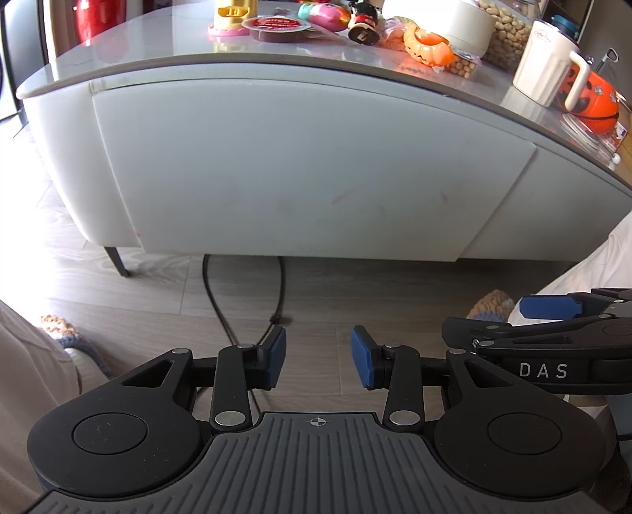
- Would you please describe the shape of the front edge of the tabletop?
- The front edge of the tabletop is curved.
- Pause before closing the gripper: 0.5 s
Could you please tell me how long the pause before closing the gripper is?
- The pause before closing the gripper is 0.5 s.
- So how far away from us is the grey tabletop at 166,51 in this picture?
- 165 millimetres
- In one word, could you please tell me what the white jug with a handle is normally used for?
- Pouring
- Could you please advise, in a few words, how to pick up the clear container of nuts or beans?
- Grip firmly and keep upright
